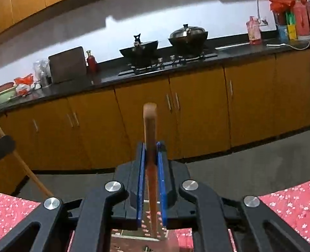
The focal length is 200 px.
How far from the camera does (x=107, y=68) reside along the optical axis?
178.6cm

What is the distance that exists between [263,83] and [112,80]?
107.4 cm

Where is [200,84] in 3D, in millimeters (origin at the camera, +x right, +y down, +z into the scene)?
(299, -268, 1260)

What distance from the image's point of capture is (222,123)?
137.7 cm

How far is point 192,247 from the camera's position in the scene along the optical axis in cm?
30.8

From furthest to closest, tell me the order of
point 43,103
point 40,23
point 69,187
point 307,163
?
1. point 40,23
2. point 69,187
3. point 43,103
4. point 307,163

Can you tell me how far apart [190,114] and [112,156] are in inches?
27.51

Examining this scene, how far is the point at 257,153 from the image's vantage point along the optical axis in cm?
139.7

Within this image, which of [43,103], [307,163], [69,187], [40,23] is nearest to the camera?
[307,163]

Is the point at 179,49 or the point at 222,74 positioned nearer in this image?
the point at 222,74

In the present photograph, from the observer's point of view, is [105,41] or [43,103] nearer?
[43,103]

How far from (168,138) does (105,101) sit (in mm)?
525

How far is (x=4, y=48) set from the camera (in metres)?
1.764

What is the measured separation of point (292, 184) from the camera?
1000 millimetres

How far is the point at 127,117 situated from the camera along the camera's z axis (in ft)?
4.558

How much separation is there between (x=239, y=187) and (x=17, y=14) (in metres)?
2.260

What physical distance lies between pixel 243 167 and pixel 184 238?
1.145 metres

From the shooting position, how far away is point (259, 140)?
1468 mm

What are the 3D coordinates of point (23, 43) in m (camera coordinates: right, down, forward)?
(-1.497, -0.878, 1.733)

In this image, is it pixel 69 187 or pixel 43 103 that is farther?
pixel 69 187

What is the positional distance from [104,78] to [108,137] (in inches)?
17.19

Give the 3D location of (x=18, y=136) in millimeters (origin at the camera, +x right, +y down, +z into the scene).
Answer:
(-1272, 142, 1555)

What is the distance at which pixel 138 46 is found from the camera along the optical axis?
1319 millimetres
